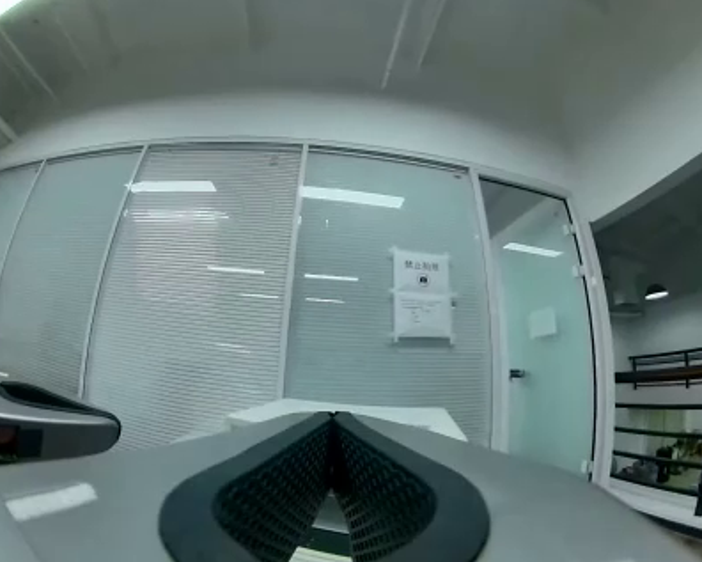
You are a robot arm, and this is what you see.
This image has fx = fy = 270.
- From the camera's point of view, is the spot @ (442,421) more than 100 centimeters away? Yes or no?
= No.
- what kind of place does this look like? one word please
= office
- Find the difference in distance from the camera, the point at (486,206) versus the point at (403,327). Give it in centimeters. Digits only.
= 53
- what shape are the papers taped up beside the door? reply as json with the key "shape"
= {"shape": "rectangular"}
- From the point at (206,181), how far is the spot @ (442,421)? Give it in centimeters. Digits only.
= 159
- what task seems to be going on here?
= no clear task is visible, as the gripper's fingers are together and don't seem to be holding anything.
